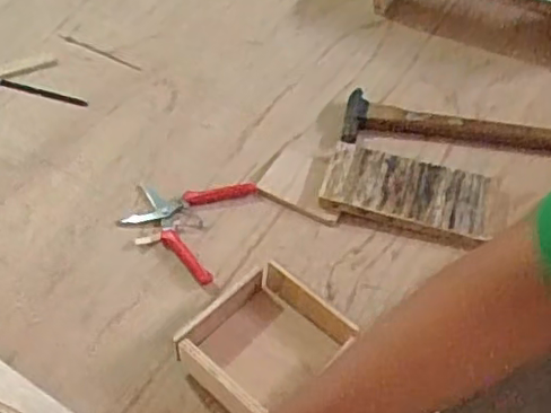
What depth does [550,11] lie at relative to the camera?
3.186ft

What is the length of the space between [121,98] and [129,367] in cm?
45.4

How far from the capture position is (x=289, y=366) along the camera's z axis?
0.74 meters

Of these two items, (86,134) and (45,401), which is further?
(86,134)

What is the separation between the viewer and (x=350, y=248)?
2.752 ft

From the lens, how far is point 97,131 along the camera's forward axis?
101.7cm

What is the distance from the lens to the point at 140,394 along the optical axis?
74.3 centimetres

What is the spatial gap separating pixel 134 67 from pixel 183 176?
0.770 feet

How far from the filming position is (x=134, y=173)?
965 mm

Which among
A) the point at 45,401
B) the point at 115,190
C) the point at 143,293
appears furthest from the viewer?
the point at 115,190

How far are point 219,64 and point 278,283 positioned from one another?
43.6 cm

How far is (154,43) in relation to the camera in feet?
3.63

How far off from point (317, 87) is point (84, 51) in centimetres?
39.6

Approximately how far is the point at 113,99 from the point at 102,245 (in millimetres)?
285

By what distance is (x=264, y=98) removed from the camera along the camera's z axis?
1.02m

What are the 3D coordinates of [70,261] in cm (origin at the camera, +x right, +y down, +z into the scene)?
(-26.1, 7.0, 87.1)

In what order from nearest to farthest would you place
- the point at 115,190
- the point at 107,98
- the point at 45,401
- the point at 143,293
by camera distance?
the point at 45,401 < the point at 143,293 < the point at 115,190 < the point at 107,98

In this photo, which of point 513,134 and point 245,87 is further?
point 245,87

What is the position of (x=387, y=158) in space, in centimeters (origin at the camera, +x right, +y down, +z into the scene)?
(14.9, -6.3, 88.9)

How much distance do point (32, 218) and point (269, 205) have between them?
321 mm

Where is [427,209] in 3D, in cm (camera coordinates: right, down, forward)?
(19.1, 0.4, 84.4)

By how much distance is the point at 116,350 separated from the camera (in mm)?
800

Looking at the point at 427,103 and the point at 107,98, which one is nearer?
the point at 427,103
